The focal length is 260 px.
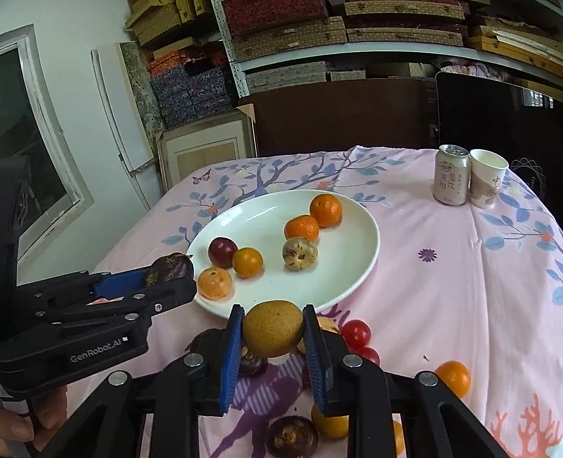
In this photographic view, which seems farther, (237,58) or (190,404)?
(237,58)

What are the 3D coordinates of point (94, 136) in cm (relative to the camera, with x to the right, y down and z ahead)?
(-98.1, -51.4, 102.3)

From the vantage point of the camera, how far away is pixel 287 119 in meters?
1.136

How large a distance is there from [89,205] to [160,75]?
0.881m

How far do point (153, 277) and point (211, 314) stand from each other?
13.9cm

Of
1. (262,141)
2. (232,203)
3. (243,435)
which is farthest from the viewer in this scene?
(262,141)

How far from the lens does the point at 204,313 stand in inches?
11.44

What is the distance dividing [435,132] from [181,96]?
54.22 inches

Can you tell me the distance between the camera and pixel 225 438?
0.535 ft

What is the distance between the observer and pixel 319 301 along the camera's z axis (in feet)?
0.843

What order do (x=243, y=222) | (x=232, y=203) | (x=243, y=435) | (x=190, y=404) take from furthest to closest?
(x=232, y=203)
(x=243, y=222)
(x=243, y=435)
(x=190, y=404)

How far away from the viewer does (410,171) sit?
468 mm

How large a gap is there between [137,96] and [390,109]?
1.392 meters

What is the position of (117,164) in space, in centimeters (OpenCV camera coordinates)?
(-91.6, -38.2, 118.7)

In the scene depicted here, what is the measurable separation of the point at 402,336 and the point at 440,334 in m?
0.041

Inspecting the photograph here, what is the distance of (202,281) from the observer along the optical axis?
10.98 inches

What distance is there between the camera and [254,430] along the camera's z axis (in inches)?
6.63

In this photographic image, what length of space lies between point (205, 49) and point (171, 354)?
182.8cm

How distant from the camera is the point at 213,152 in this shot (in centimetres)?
127.5

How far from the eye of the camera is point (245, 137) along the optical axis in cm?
119.2

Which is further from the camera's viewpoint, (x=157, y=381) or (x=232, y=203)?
(x=232, y=203)

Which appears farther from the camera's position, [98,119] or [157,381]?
[98,119]

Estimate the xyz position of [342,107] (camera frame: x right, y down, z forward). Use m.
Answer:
(0.273, -0.546, 1.029)
